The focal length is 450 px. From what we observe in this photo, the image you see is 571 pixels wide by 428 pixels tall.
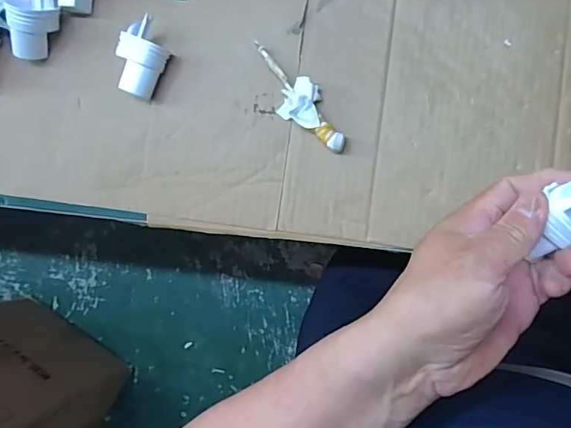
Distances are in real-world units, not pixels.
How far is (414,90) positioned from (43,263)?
1189mm

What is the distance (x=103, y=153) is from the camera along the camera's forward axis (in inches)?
15.66

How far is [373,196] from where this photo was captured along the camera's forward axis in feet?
1.130

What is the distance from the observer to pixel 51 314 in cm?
120.6

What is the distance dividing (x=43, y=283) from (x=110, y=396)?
1.096ft

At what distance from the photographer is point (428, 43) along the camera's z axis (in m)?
0.336

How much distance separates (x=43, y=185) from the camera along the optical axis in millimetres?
408

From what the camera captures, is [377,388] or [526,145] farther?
[526,145]

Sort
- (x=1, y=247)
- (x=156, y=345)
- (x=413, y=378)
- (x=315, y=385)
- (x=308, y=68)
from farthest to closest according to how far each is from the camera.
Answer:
(x=1, y=247) → (x=156, y=345) → (x=308, y=68) → (x=315, y=385) → (x=413, y=378)

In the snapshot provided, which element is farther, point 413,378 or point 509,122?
point 509,122

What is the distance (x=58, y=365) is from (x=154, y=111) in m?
0.849

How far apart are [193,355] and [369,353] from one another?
3.216 ft

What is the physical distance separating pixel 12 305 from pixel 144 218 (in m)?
0.967

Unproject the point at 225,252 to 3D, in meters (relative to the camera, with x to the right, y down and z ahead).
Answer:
(-0.139, 0.092, 1.145)

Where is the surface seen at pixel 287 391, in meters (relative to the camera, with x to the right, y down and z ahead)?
(0.003, 0.111, 0.293)

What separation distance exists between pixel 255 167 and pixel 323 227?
7.3 cm

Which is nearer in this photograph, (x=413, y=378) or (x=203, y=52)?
(x=413, y=378)

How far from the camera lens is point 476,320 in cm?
22.5

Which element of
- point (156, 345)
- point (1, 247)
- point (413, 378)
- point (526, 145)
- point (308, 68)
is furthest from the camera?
point (1, 247)

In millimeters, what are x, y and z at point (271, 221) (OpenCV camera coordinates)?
(-9, 5, 363)

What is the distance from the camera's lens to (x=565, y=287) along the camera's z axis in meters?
0.251

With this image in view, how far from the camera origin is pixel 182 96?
38.4 centimetres

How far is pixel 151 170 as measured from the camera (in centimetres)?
39.0
